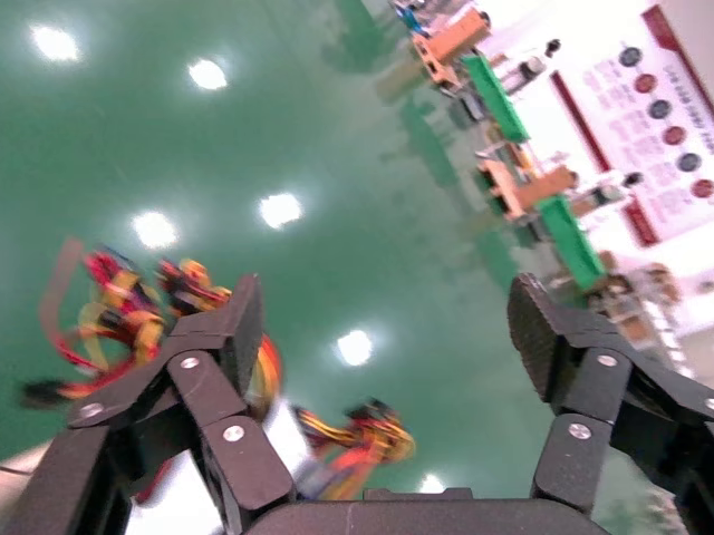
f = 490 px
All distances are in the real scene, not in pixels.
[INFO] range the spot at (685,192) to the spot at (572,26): 270cm
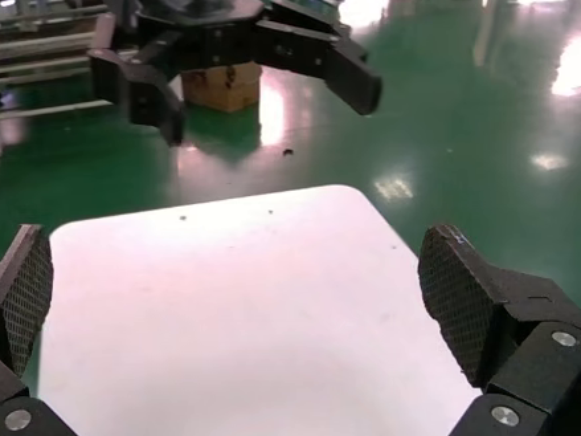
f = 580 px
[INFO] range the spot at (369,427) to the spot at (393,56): 332cm
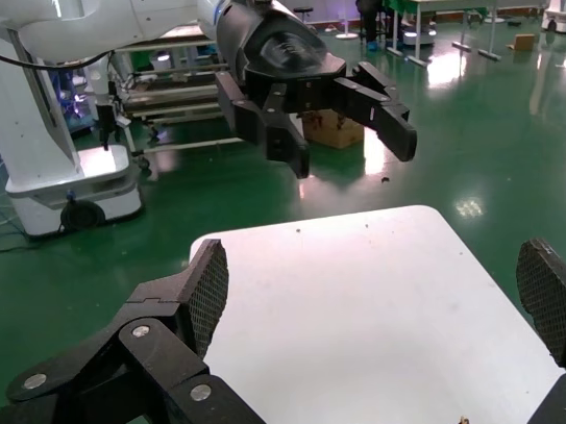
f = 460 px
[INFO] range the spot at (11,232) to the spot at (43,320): 82cm
